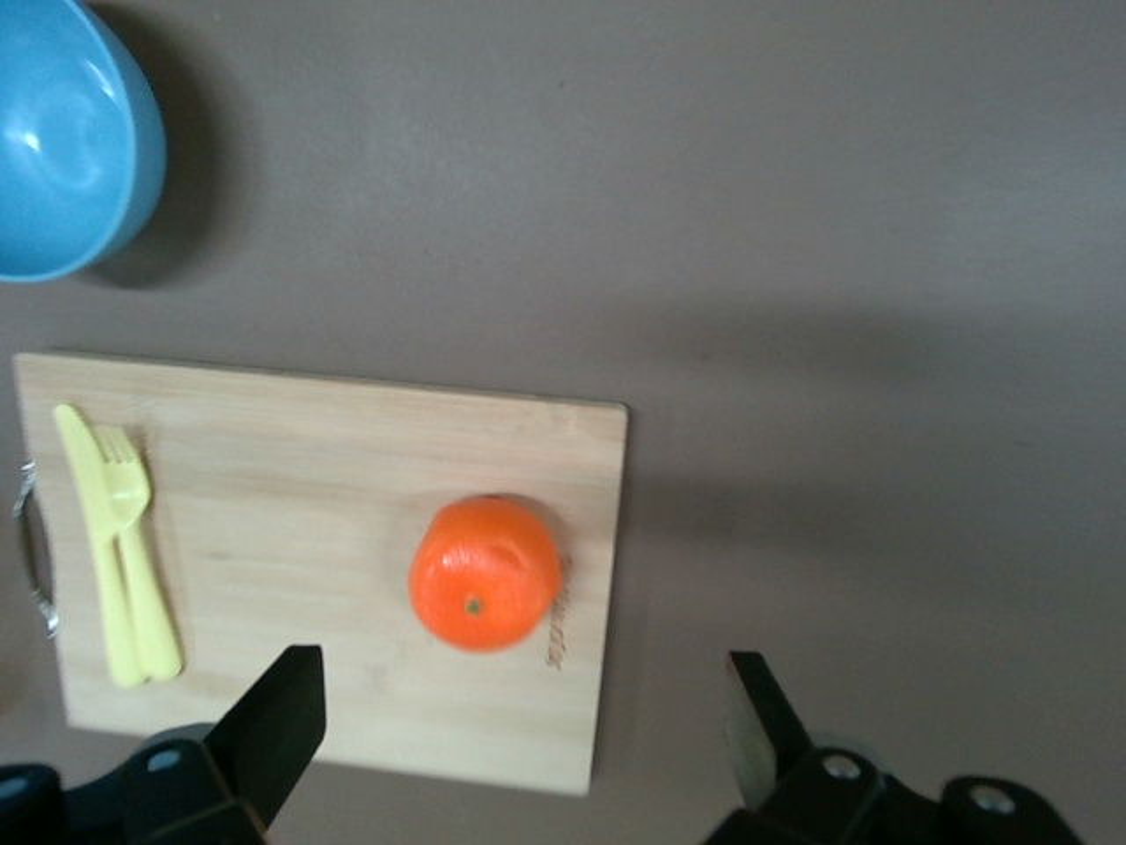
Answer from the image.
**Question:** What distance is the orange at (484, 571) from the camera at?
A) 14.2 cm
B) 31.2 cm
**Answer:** B

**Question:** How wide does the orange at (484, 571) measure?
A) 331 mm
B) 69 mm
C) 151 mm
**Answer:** B

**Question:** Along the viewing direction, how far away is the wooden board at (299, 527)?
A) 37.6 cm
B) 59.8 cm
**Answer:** A

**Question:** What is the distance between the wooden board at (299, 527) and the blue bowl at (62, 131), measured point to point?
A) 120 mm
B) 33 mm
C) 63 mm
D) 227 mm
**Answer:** D

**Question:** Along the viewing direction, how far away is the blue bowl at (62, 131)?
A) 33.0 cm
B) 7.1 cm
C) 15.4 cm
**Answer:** A

